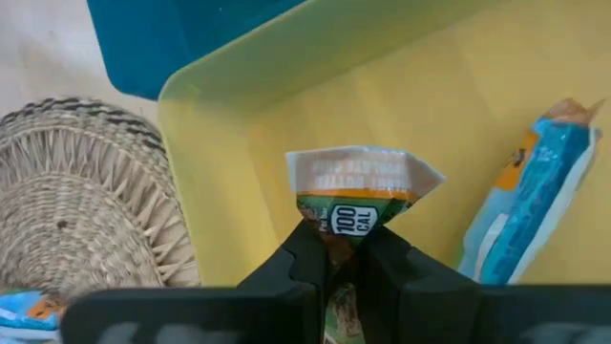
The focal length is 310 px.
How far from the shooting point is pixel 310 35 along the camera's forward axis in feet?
0.498

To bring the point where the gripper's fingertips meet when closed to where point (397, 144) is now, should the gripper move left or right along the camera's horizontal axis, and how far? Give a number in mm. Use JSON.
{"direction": "right", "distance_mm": 43}

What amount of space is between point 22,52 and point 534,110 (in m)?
0.417

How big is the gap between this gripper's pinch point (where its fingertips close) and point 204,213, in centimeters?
7.7

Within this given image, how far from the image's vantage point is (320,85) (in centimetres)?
19.0

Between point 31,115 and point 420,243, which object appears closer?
point 420,243

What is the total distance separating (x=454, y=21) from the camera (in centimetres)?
16.9

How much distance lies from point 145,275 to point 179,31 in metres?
0.183

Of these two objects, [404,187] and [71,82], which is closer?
[404,187]

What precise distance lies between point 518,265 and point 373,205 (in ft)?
0.336

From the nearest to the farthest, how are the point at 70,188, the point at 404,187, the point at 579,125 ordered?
the point at 404,187, the point at 579,125, the point at 70,188

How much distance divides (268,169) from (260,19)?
102mm

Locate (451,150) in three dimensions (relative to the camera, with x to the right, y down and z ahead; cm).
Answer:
(8.0, -1.1, 16.7)

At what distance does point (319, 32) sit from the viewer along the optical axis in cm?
15.2

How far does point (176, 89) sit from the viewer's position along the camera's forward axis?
152 millimetres

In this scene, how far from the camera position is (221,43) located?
21.6 cm

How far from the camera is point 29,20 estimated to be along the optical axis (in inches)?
11.31

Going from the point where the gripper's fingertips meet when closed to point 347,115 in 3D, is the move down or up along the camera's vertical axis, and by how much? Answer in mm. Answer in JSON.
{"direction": "up", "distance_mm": 52}

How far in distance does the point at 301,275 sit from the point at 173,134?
0.118 meters

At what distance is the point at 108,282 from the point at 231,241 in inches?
5.72

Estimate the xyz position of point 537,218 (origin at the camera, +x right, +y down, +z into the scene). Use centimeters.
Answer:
(9.8, 2.0, 12.9)

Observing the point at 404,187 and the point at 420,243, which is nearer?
the point at 404,187

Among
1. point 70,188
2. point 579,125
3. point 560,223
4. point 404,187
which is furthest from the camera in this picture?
point 70,188

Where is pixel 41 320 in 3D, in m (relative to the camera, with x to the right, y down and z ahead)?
(-0.189, 0.107, 0.218)

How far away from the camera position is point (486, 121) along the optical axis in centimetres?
16.2

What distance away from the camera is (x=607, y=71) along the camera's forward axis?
0.483ft

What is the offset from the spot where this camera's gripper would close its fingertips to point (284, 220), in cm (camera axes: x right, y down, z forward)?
(-2.3, 1.3, 8.9)
